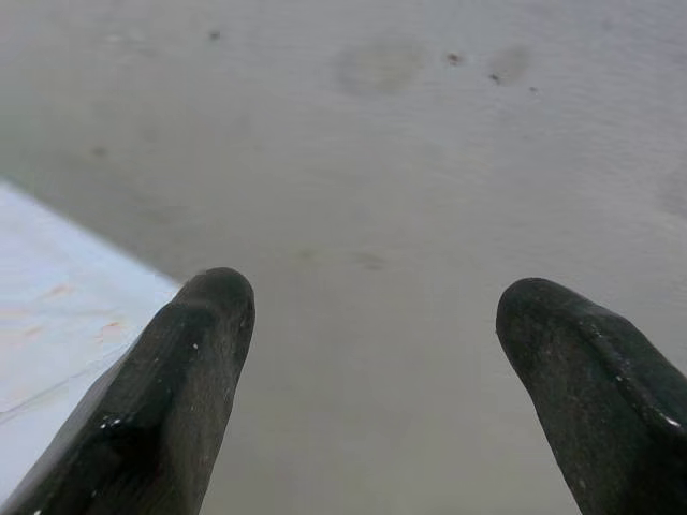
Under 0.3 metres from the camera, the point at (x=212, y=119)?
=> Nope
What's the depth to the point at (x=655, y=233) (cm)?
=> Approximately 27.5 centimetres
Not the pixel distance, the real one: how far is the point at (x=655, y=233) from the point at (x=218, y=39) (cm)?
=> Approximately 36.2 centimetres
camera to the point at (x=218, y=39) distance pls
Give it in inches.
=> Approximately 14.5 inches
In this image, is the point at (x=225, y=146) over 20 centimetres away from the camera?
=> Yep
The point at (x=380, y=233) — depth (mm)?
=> Approximately 365 millimetres
